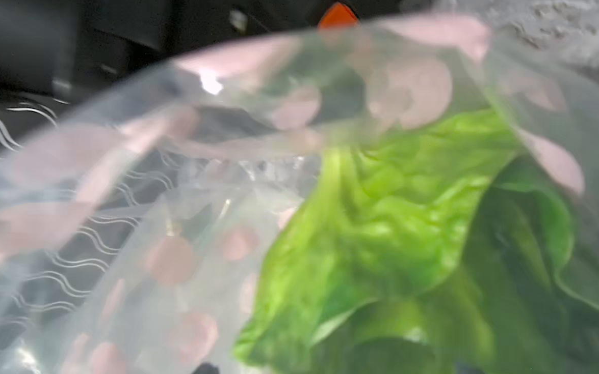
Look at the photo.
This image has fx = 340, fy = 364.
(1) i need the depth for the surface at 115,27
Give it in cm.
Solution: around 13.0 cm
(2) How far off is the surface at 0,141 from whoever took this picture, in cm?
Solution: around 46.7 cm
(3) Find the distance between the surface at 488,362 and the surface at 590,78. Give it in cm.
Solution: around 14.9 cm
